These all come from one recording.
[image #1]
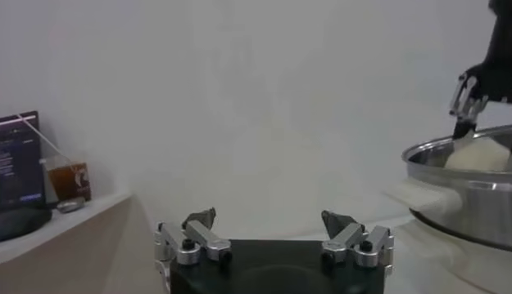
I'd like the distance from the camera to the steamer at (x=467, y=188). 10.3 inches.
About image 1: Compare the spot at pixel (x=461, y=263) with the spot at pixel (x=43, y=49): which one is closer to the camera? The spot at pixel (x=461, y=263).
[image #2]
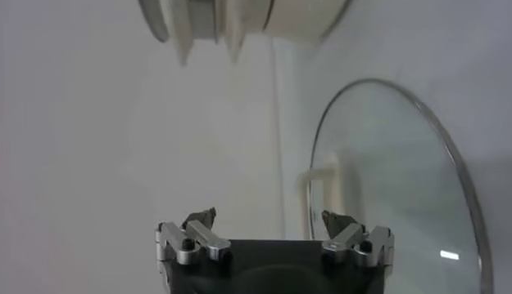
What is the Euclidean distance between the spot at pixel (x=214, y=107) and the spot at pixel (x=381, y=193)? 19.0 inches.
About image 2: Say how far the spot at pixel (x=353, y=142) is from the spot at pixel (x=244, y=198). 14.9 inches.
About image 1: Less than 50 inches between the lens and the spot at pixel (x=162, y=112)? Yes.
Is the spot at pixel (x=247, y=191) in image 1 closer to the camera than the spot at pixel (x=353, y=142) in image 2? No.
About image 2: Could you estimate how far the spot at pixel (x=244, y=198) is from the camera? 25.0 inches.
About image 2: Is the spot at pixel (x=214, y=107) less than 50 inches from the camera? Yes.
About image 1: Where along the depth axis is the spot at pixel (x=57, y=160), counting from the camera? 24.9 inches.
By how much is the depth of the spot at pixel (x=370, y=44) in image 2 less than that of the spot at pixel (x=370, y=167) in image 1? 16.5 inches.
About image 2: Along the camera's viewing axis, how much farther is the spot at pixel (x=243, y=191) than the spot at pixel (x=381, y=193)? 15.0 inches.
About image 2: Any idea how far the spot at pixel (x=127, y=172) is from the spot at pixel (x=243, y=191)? 10.5 inches.
